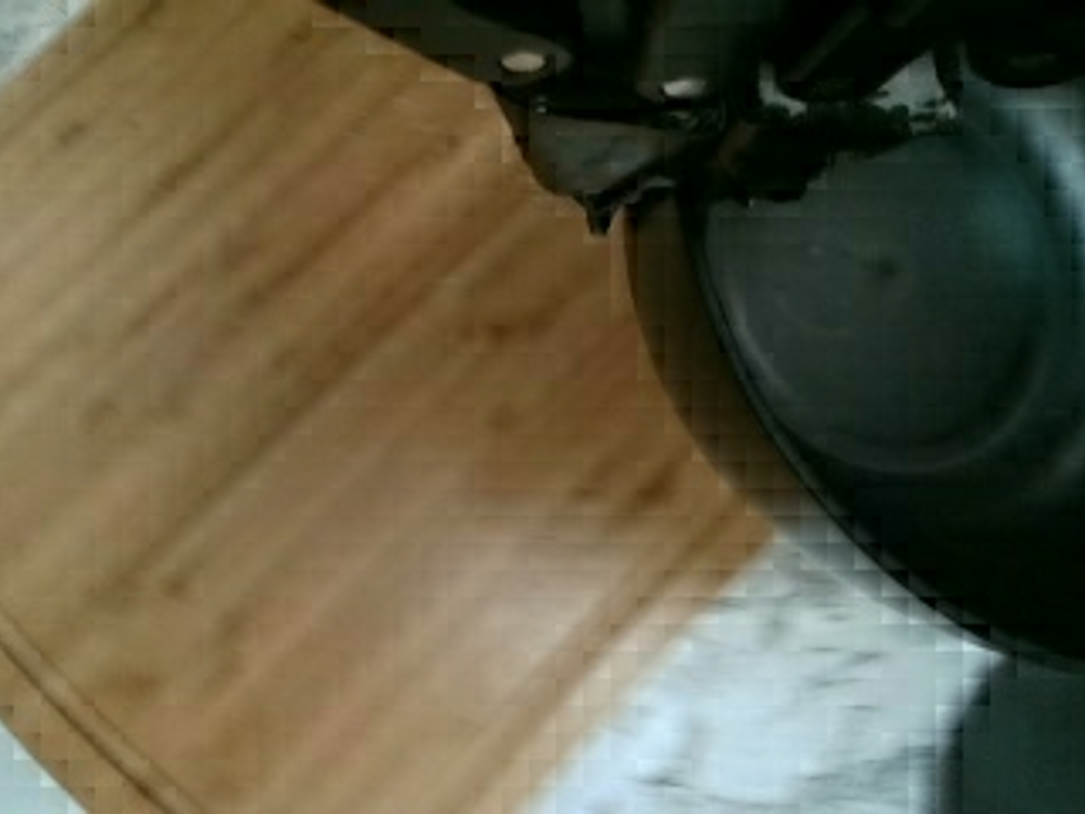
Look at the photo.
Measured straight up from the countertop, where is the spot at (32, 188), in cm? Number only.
1.8
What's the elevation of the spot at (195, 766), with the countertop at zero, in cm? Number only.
1.8
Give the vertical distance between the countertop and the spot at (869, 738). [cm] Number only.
0.0
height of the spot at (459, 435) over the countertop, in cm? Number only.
1.5
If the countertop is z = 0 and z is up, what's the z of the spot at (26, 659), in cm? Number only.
1.9
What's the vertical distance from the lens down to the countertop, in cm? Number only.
36.5
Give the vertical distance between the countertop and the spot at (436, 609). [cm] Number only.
1.5
